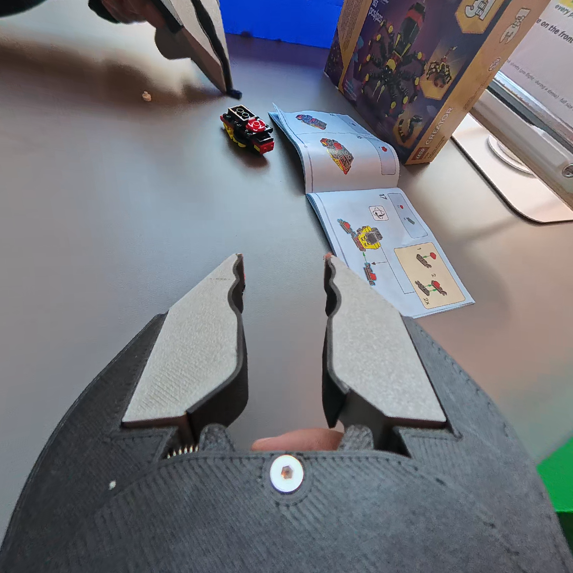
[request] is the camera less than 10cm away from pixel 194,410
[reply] Yes.
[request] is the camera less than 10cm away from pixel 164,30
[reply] No.
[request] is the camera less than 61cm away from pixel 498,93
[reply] Yes.
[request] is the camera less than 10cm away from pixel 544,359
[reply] No.
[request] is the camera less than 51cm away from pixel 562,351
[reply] Yes.
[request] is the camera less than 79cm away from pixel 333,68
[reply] Yes.
